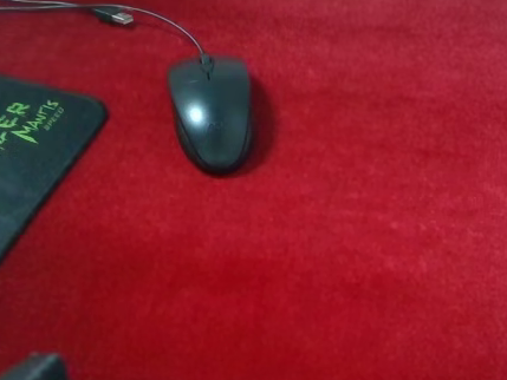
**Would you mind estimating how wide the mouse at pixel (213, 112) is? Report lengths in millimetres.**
50 millimetres or so.

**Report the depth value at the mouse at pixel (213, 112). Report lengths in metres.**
I'd say 0.475 metres.

